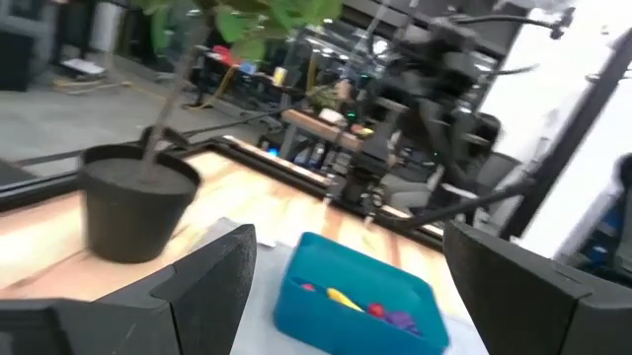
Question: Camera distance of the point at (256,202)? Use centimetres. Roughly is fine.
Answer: 62 centimetres

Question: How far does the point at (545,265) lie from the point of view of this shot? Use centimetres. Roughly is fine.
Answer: 7 centimetres

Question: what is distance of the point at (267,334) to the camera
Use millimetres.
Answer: 331 millimetres

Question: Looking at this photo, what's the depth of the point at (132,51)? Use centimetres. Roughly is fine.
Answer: 444 centimetres

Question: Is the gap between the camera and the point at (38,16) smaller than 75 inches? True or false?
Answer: False

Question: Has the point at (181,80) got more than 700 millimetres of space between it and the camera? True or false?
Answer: False

